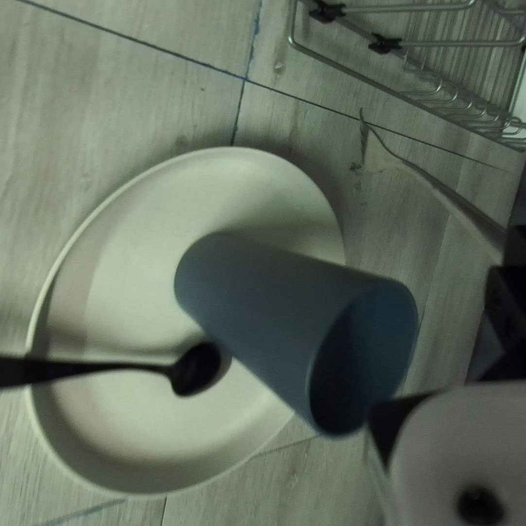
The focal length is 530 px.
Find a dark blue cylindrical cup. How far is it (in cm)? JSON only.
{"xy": [310, 318], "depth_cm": 25.8}
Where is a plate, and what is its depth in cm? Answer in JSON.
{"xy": [144, 441], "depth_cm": 37.0}
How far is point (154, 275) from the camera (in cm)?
34.1
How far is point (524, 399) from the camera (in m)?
0.081
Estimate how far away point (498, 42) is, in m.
0.538
